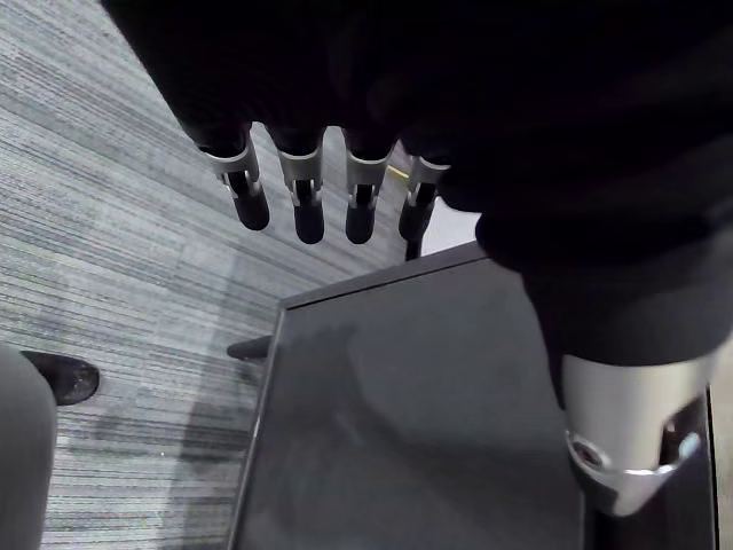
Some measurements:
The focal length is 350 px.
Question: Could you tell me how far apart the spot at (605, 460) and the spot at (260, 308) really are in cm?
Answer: 63.3 centimetres

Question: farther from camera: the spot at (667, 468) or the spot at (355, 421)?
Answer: The spot at (355, 421)

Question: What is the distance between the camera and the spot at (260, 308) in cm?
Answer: 65.4 centimetres

